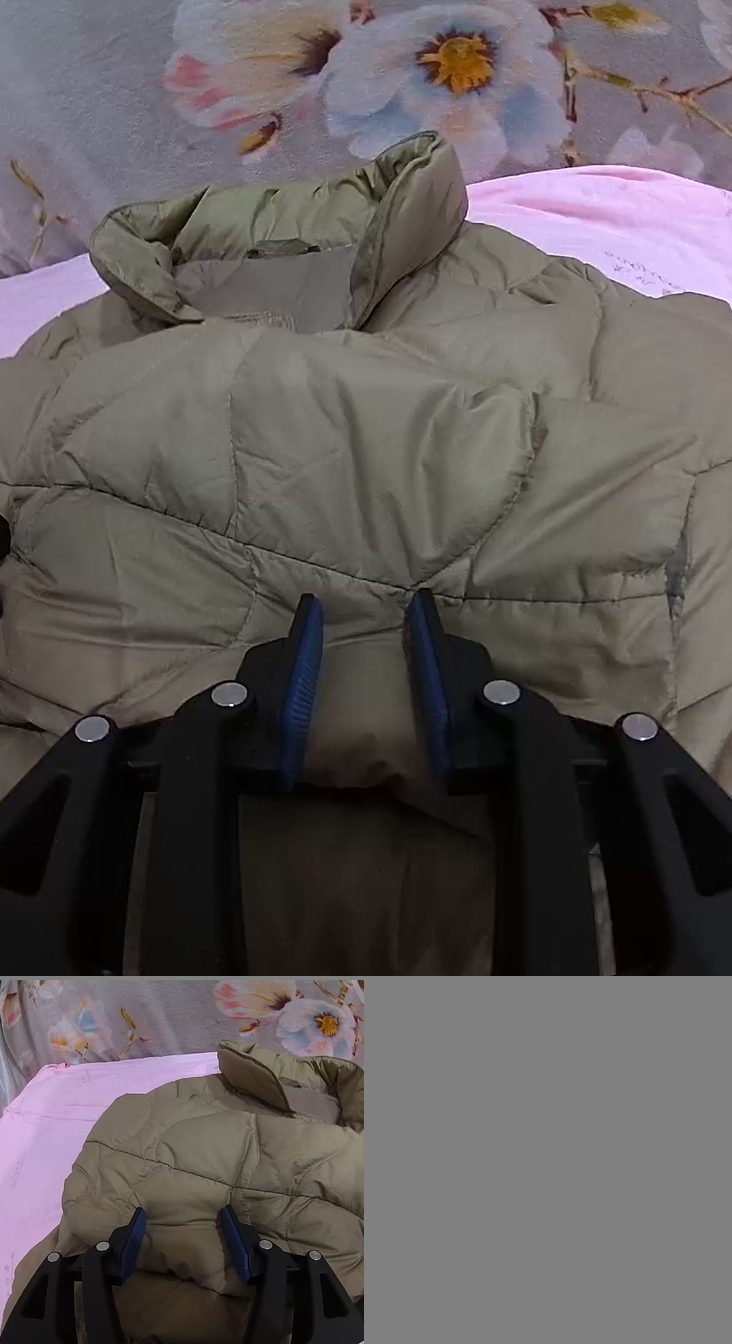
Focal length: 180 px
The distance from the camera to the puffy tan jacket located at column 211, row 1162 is 12 cm.
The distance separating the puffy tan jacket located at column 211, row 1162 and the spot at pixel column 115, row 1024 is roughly 44 cm.
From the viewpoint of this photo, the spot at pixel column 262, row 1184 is 11 cm away.
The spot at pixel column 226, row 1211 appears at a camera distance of 10 cm.
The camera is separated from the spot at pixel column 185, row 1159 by 12 cm.
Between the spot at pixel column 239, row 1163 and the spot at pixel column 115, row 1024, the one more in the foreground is the spot at pixel column 239, row 1163.
